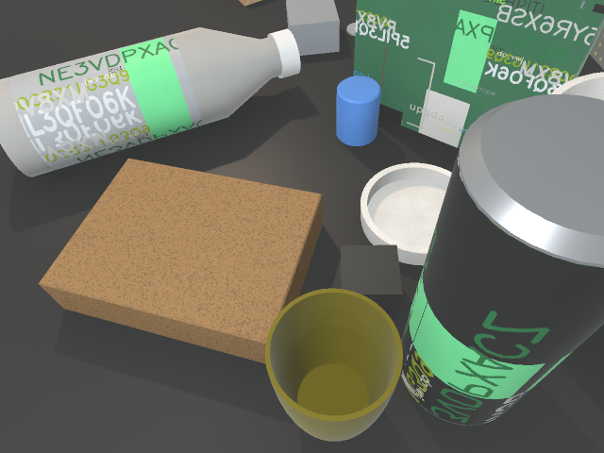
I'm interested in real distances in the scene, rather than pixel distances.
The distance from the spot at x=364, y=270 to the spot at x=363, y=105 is 4.4 in.
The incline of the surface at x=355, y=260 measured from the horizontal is 0°.
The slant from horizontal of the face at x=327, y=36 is 90°.
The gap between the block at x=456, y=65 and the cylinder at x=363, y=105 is 0.4 in.
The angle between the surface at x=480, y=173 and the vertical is 45°.
